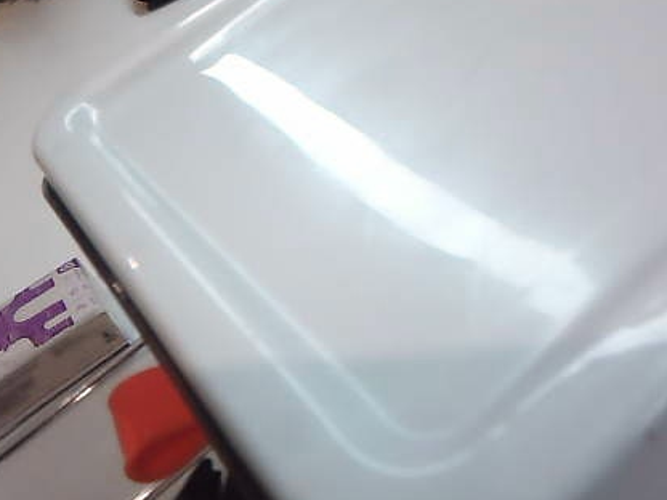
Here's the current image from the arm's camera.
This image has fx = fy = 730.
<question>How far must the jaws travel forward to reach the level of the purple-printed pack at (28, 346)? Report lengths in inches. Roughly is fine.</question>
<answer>Approximately 7 in.</answer>
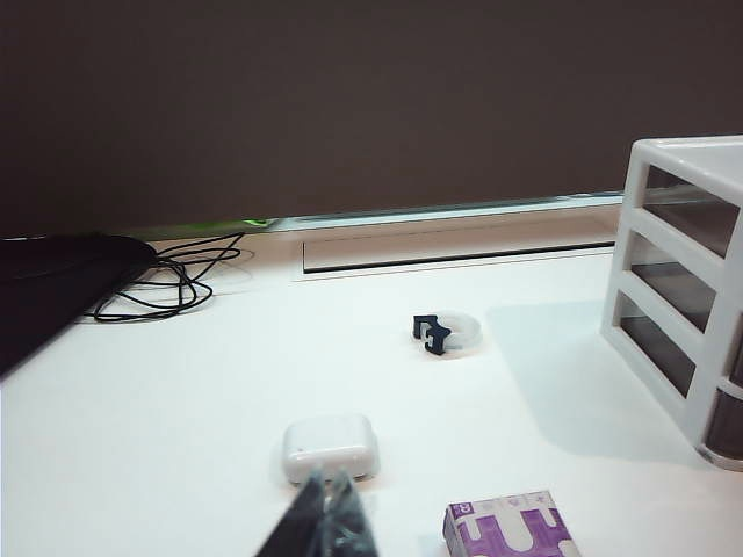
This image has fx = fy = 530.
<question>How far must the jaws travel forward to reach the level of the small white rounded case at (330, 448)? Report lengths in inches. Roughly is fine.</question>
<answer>Approximately 6 in.</answer>
